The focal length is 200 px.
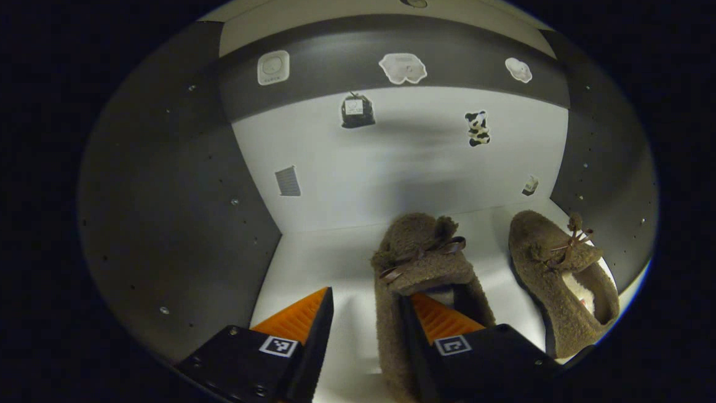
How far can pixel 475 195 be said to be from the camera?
11.69 inches

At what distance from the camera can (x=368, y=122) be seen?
0.748 feet

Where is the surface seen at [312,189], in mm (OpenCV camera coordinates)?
(-66, -20, 278)

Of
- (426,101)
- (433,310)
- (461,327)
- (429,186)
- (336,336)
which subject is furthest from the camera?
(429,186)

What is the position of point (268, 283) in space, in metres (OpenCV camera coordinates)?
(-0.117, 0.119, 0.216)

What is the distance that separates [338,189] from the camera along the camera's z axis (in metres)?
0.28

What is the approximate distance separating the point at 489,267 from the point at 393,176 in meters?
0.19

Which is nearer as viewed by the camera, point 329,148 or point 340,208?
point 329,148

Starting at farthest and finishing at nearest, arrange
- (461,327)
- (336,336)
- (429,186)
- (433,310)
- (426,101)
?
(429,186) → (426,101) → (336,336) → (433,310) → (461,327)

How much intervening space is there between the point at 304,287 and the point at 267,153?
20.3 centimetres

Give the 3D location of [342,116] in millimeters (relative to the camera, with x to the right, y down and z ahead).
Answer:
(-20, -119, 222)

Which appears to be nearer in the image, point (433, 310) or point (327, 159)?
point (433, 310)

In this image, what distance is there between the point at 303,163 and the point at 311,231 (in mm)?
130

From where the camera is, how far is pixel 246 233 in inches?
8.24

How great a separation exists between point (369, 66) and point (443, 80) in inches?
3.78

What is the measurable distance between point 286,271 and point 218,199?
0.14 m

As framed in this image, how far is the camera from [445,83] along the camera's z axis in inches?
7.64

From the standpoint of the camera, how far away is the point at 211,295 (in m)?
0.12

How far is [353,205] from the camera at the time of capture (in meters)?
0.30

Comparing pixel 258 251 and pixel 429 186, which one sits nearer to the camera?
pixel 258 251

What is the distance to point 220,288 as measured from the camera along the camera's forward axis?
13.8 cm

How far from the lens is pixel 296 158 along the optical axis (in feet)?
0.82

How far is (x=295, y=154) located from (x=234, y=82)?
0.15 m
